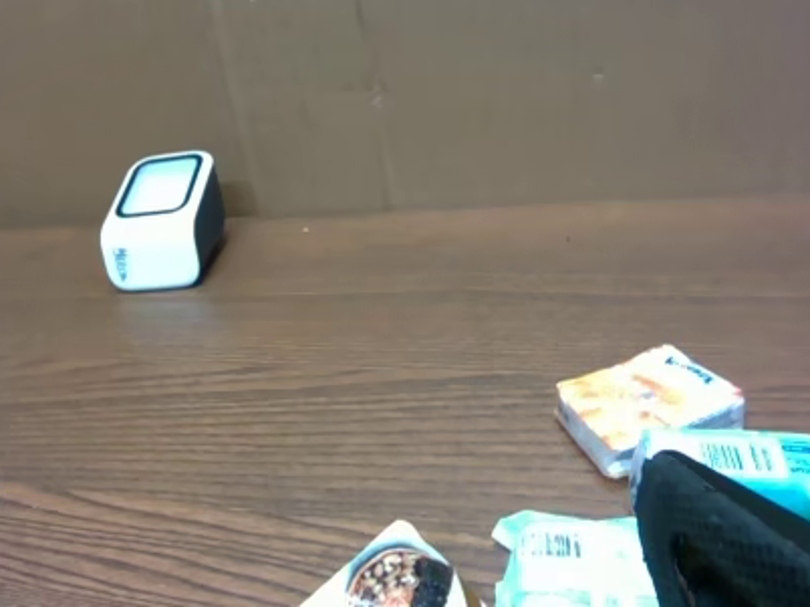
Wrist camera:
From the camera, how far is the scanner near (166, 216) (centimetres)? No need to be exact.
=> Close to 57 centimetres.
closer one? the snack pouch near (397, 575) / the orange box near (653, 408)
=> The snack pouch, I think.
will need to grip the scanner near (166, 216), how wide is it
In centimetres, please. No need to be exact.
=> I'd put it at 11 centimetres.
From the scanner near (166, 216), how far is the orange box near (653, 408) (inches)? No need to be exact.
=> I get 16 inches.
